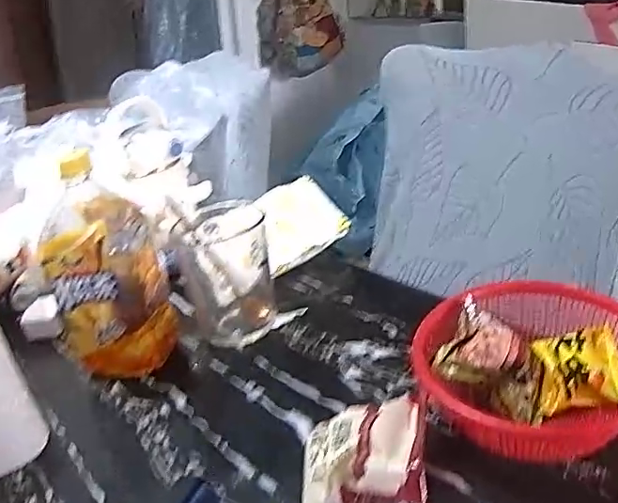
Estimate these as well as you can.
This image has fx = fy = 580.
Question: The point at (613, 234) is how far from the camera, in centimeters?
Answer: 62.7

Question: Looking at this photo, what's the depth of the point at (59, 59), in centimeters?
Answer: 359.4

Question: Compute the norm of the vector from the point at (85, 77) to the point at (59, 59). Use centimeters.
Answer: 41.1

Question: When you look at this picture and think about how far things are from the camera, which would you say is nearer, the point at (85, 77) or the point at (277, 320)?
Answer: point at (277, 320)

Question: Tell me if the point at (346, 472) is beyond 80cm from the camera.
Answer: nope

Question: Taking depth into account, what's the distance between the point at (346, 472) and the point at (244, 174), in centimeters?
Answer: 55.8

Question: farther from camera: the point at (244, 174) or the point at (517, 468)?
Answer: point at (244, 174)

